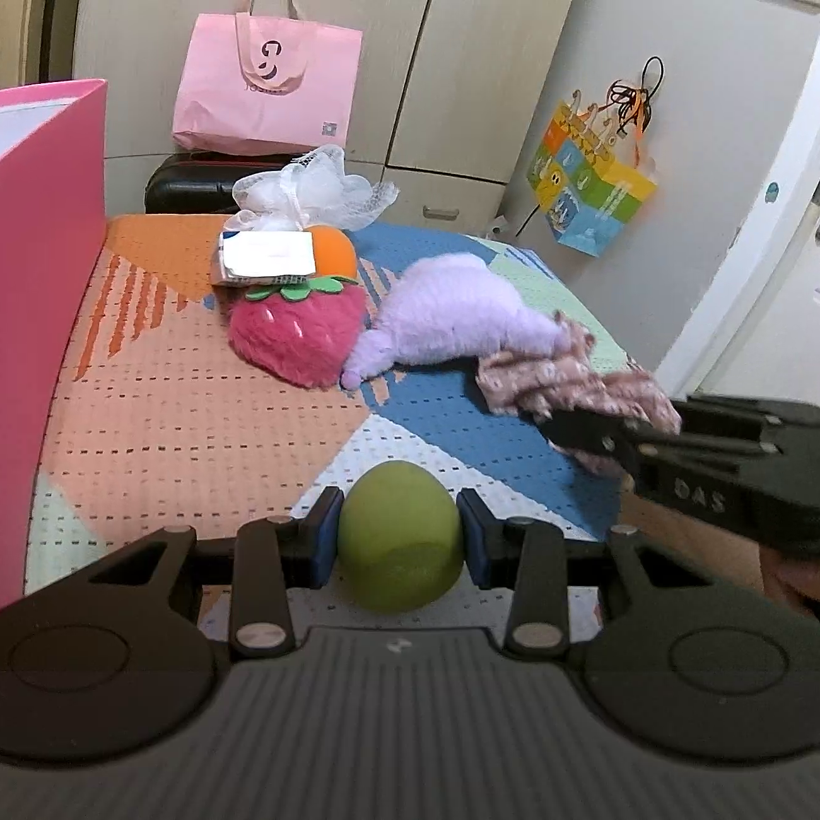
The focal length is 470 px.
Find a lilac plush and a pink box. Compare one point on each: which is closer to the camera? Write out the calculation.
Lilac plush: at (448, 308), depth: about 22.7 cm
Pink box: at (17, 263), depth: about 12.0 cm
Compare the depths: 12.0 < 22.7
Closer to the camera: pink box
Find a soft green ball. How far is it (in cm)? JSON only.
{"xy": [398, 525], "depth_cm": 12.3}
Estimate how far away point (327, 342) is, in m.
0.205
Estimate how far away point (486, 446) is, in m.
0.218
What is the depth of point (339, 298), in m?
0.217
